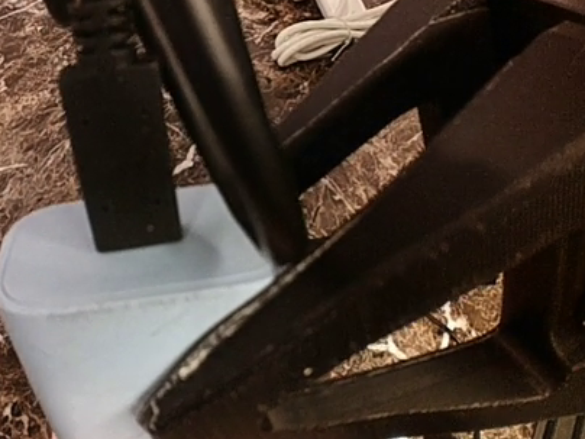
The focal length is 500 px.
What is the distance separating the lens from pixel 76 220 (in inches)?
2.67

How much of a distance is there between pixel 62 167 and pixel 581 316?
34.0 centimetres

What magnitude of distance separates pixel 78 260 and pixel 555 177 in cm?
5.8

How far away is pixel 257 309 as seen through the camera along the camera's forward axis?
0.061 m

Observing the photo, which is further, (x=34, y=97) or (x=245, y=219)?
(x=34, y=97)

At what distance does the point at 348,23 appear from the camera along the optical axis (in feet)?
1.450

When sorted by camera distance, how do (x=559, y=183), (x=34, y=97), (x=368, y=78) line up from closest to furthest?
(x=559, y=183)
(x=368, y=78)
(x=34, y=97)

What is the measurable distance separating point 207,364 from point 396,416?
3.0 centimetres

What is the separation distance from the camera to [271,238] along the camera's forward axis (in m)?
0.061

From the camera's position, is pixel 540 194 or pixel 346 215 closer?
pixel 540 194

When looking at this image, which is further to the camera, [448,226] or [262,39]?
[262,39]

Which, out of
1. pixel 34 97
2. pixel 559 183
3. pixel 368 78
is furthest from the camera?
pixel 34 97

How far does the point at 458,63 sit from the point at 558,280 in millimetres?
41

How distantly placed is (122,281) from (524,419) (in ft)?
0.228

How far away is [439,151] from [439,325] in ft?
1.023

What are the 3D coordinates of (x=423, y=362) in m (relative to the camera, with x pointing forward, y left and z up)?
(0.078, -0.022, -0.023)

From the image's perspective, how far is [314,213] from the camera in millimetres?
367

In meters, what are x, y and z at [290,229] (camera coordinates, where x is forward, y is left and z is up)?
(0.061, 0.000, -0.001)

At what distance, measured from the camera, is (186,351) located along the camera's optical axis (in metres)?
0.062

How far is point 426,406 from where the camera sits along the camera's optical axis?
0.071 metres

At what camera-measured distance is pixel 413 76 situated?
0.270ft

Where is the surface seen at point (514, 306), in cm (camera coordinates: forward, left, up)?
(8.0, -3.9, -1.5)

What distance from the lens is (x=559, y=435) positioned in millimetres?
319
